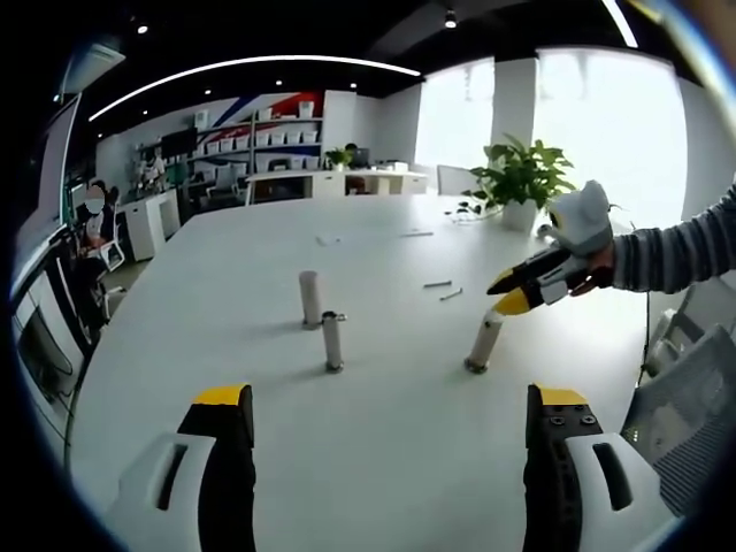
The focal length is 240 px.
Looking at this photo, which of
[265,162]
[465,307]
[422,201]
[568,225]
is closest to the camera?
[568,225]

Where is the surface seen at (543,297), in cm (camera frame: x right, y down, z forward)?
(18.0, 1.8, 23.5)

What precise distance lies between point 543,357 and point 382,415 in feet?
0.672

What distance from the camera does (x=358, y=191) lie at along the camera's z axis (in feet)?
13.027

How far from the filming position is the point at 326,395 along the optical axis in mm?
192

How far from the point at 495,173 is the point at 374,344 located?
2.453 ft

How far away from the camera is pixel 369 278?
1.264 feet

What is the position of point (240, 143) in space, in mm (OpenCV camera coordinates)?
(-2819, -2709, 3614)

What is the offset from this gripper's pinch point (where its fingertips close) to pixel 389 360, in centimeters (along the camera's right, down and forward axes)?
(0.1, 2.1, 12.0)

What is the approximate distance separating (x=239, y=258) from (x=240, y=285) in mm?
122

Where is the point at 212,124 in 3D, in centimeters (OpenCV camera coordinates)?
(-366.7, -332.7, 339.6)

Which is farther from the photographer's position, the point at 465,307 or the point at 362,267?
the point at 362,267

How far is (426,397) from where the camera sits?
0.198 m

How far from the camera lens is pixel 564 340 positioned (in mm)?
265

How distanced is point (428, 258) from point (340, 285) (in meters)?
0.198

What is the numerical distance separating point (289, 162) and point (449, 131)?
3077 millimetres

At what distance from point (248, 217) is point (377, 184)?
3067 millimetres

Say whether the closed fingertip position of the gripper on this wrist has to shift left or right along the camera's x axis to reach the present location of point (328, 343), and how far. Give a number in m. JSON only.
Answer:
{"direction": "left", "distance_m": 0.052}

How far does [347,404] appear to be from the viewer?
186 millimetres

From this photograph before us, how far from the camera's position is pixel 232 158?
369.1cm

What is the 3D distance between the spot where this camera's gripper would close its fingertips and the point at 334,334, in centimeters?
9.5

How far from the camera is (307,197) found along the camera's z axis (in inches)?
117.78

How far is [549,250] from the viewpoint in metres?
0.268

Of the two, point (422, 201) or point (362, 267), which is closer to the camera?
point (362, 267)

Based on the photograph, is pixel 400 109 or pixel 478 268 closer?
pixel 478 268

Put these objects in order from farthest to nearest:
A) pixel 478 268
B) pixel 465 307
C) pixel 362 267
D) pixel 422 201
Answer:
pixel 422 201 > pixel 478 268 > pixel 362 267 > pixel 465 307

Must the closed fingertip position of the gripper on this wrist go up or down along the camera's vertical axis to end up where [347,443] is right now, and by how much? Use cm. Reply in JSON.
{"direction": "down", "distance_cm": 6.4}
